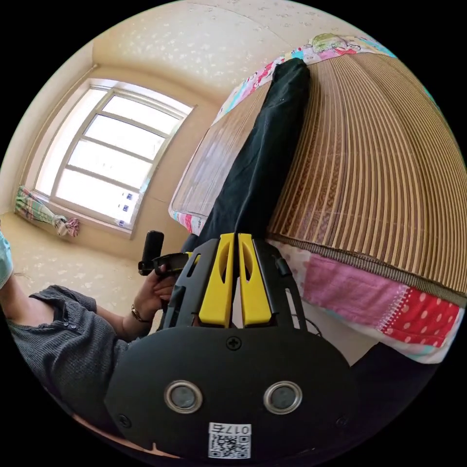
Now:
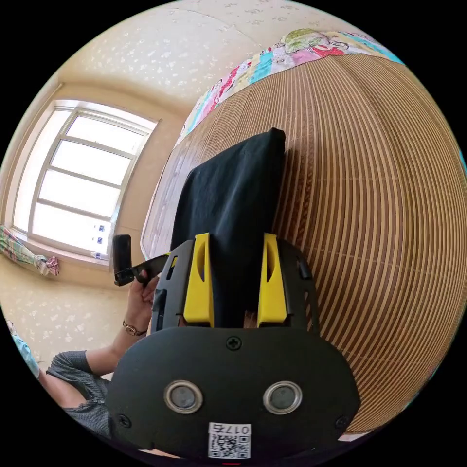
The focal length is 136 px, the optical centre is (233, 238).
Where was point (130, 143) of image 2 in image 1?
[165, 124]
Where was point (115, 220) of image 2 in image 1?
[144, 191]
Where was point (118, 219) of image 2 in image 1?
[148, 190]
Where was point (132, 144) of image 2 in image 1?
[167, 125]
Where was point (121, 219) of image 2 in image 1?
[151, 190]
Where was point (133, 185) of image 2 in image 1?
[166, 160]
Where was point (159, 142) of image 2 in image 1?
[193, 125]
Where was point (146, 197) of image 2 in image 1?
[177, 173]
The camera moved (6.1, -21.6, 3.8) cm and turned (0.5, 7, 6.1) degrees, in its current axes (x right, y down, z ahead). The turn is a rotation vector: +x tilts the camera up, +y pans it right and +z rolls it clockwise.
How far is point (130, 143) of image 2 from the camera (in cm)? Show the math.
In image 1: (165, 124)
Lens distortion: too large to triangulate
Depth by eye ≈ 114.3 cm
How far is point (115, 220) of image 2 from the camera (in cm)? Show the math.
In image 1: (144, 191)
Lens distortion: too large to triangulate
Depth by eye ≈ 113.6 cm
